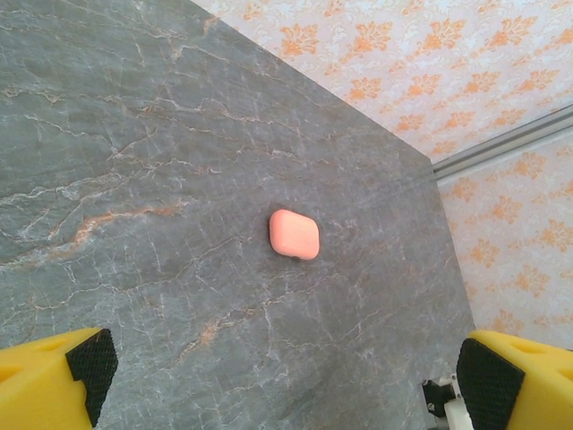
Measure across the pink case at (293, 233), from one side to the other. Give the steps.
True span ≈ 4.5 cm
Edge pixels: (289, 256), (298, 213)
Span in pixels = √((298 − 289)² + (256 − 213)²) = 44 px
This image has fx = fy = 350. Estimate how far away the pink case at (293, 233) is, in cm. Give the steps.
Distance from the camera = focal length × true span / span in pixels = 350 × 4.5 / 44 = 35.8 cm
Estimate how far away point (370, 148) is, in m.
0.566
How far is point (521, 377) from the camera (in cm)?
6.9
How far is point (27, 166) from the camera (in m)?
0.217
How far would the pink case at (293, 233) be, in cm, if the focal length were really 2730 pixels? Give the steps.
Distance from the camera = focal length × true span / span in pixels = 2730 × 4.5 / 44 = 279.2 cm
